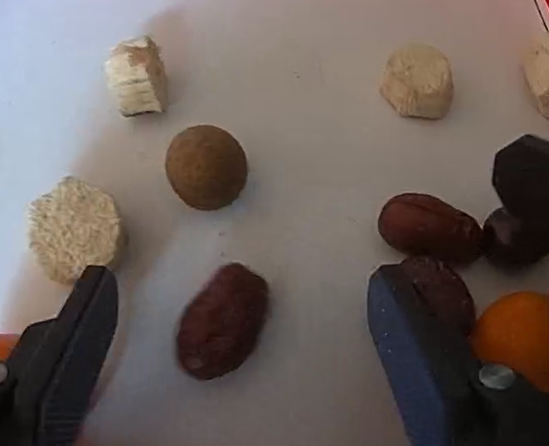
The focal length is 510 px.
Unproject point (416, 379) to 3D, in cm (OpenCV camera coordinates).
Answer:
(2.6, 2.9, 8.9)

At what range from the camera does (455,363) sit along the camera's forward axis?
0.277ft

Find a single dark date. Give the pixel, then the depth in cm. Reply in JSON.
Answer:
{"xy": [223, 320], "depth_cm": 11.7}

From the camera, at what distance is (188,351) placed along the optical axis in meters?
0.114

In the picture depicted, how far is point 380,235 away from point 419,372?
60 mm

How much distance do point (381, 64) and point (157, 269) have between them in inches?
4.16

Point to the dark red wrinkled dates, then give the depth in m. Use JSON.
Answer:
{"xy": [429, 222], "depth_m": 0.130}

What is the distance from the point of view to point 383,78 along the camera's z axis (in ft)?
0.526

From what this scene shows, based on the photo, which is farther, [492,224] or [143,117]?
[143,117]

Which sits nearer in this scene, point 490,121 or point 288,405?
point 288,405

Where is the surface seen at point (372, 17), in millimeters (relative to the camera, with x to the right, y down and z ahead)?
(40, -79, 186)

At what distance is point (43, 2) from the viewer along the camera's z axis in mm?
185

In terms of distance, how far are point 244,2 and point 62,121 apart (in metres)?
0.085

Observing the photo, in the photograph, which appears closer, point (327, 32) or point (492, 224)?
point (492, 224)

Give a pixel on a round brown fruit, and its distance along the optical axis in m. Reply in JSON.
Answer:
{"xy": [206, 168], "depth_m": 0.130}

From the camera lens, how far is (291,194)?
0.486 ft

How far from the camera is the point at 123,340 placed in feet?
0.416

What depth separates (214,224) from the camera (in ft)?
0.468

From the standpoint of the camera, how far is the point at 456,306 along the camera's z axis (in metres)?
0.123

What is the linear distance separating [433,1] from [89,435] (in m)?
0.201
